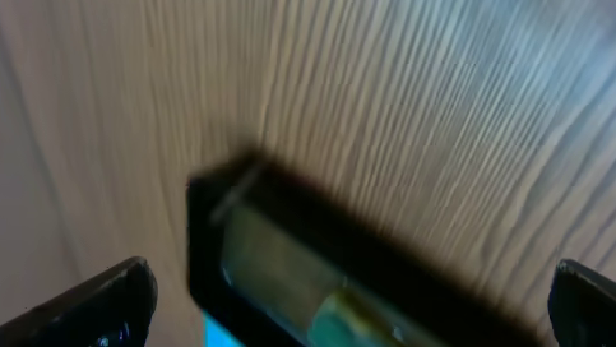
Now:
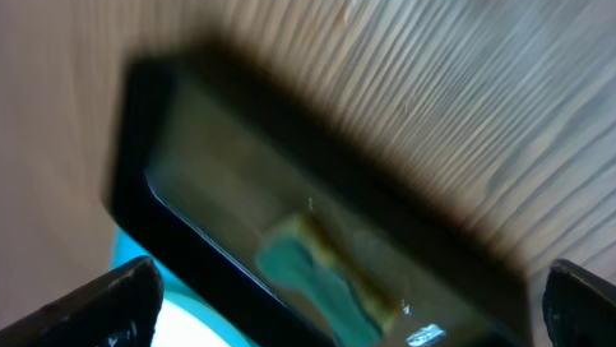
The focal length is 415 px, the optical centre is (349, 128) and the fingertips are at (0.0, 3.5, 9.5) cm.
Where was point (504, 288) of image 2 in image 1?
out of view
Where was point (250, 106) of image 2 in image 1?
[279, 207]
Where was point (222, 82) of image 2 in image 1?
[257, 190]
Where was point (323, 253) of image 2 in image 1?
[359, 322]
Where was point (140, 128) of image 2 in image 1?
[209, 230]
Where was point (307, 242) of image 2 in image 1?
[344, 314]
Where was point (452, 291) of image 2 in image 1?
out of view
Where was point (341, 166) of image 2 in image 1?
[357, 248]
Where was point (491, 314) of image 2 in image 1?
out of view
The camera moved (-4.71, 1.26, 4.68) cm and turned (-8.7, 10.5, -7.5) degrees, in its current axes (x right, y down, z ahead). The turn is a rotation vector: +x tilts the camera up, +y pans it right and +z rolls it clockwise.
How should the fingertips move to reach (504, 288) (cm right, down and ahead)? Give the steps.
In image 1: out of view, so can't triangulate
Depth ≈ 22.0 cm
Right of the camera = (x - centre x) · depth / focal length = (504 - 349) · 22.0 / 415 = 8.2 cm
Down from the camera = (y - centre y) · depth / focal length = (288 - 128) · 22.0 / 415 = 8.5 cm
Offset = (right, down, depth) - fingertips = (8.2, 8.5, 22.0) - (0.0, 3.5, 9.5) = (8.2, 5.0, 12.5) cm
Would closing now pinch that exact spot? no
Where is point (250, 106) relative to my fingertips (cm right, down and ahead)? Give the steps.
In image 1: (279, 207)
Lens distortion: small
With the camera's turn undone = (279, 207) rotated by (8.7, -10.5, 7.5) degrees = (193, 130)
Shift in x = 193 - 250 = -57 px
Pixels from centre = 193 - 349 = -156 px
Depth = (focal length · move right - pixels from centre · move ahead) / shift = (415 · (-4.71) - (-156) · 4.68) / (-57) = (-1954.65 - (-730.08)) / (-57) = -1224.57 / (-57) = 21.5 cm
Right of the camera = (x - centre x) · depth / focal length = (250 - 349) · 21.5 / 415 = -5.1 cm
Down from the camera = (y - centre y) · depth / focal length = (106 - 128) · 21.5 / 415 = -1.1 cm
Offset = (right, down, depth) - fingertips = (-5.1, -1.1, 21.5) - (0.0, 3.5, 9.5) = (-5.1, -4.6, 12.0) cm
Would closing now pinch that exact spot? no
